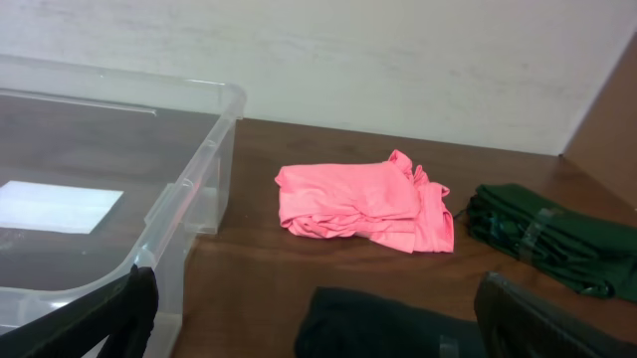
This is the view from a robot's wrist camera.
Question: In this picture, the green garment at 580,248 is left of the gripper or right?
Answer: right

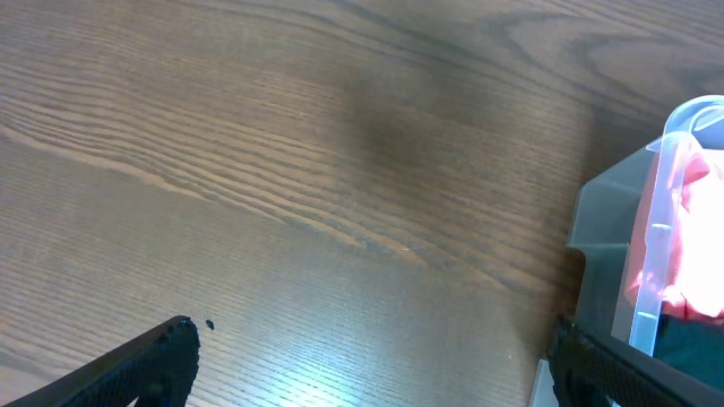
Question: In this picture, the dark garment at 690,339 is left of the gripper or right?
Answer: right

